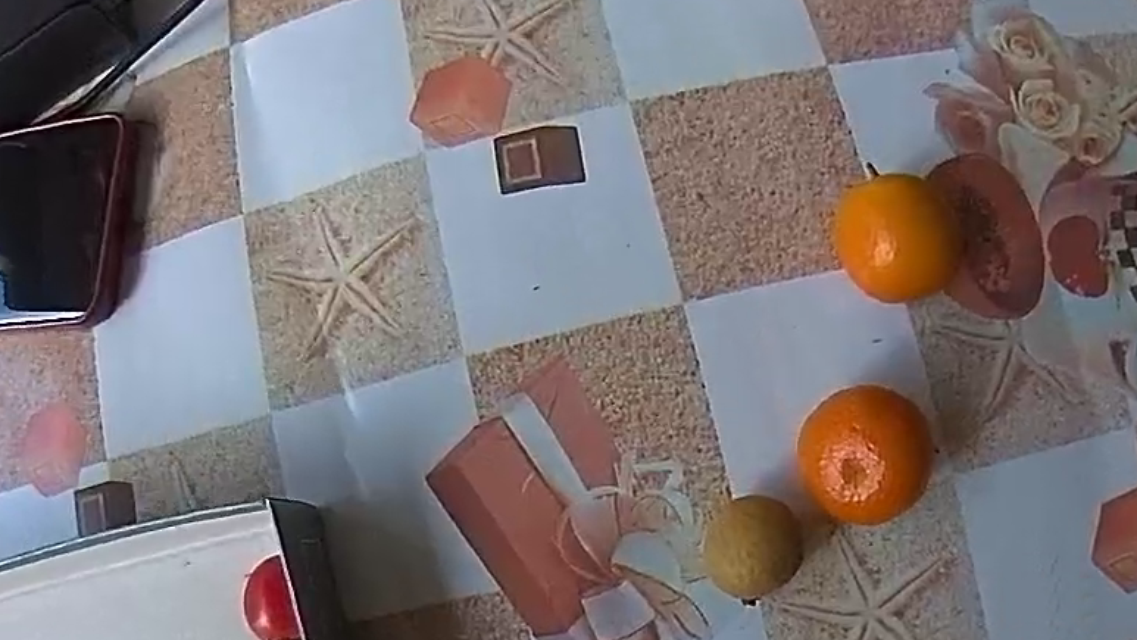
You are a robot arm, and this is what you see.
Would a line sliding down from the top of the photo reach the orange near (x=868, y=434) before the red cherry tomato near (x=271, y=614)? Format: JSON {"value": "yes"}
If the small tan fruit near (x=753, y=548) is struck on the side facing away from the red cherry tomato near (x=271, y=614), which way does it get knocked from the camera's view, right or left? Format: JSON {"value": "left"}
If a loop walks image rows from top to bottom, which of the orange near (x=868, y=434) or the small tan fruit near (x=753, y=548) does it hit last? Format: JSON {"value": "the small tan fruit"}
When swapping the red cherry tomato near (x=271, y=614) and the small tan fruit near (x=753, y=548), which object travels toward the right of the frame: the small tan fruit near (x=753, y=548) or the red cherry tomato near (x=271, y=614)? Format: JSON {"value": "the red cherry tomato"}
